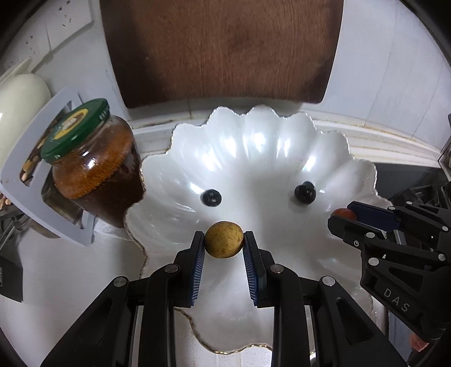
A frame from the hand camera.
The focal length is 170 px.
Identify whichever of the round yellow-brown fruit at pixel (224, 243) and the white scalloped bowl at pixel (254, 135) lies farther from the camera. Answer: The white scalloped bowl.
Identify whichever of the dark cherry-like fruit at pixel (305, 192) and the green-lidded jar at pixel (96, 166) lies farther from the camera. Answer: The dark cherry-like fruit.
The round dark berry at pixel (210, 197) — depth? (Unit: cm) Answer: 20.0 centimeters.
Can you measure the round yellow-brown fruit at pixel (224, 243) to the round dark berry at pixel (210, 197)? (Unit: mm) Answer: 101 millimeters.
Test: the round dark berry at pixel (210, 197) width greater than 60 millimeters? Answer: Nope.
